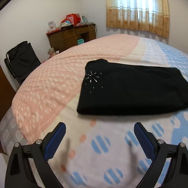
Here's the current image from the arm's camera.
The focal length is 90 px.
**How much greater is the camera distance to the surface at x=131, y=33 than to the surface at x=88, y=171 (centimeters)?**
154.5

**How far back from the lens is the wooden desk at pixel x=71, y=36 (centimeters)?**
144.1

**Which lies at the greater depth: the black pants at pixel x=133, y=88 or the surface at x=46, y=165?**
black pants at pixel x=133, y=88

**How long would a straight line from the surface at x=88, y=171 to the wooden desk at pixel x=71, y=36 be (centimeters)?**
189.1

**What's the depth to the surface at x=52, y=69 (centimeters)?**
29.8

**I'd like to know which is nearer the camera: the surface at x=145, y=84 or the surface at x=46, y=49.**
surface at x=145, y=84

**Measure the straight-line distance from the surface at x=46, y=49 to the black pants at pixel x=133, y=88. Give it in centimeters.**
206.9

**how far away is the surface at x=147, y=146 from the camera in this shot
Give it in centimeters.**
6.2

